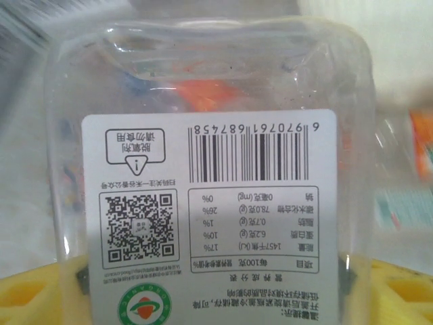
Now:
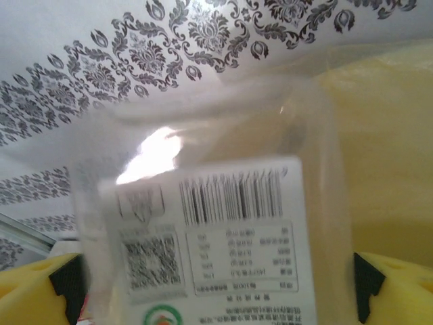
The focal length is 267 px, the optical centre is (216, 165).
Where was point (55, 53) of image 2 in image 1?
out of view
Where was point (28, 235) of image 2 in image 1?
[15, 17]
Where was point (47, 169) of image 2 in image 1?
out of view
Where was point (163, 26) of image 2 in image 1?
out of view
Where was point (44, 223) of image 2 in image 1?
out of view
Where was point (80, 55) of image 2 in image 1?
out of view
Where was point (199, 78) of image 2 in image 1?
out of view
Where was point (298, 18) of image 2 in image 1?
out of view
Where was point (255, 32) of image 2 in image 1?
out of view
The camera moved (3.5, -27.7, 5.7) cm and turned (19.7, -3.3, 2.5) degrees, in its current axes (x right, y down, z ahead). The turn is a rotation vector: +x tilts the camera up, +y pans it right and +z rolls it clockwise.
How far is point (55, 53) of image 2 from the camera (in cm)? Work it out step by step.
Same point in image 1: out of view, so can't triangulate
Estimated depth ≈ 23.9 cm
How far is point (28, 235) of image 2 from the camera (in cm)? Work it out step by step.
Same point in image 1: (15, 17)
Lens distortion: small
Without the rotation = (15, 17) rotated by (-19.7, 3.3, -2.5) degrees = (54, 131)
Shift in y = 131 − 235 = -104 px
Pixels from centre = 131 − 165 = -34 px
Depth = (focal length × move down − pixels from centre × move ahead) / shift = (267 × (-27.7) − (-34) × 5.7) / (-104) = (-7395.9 − (-193.8)) / (-104) = -7202.1 / (-104) = 69.3 cm
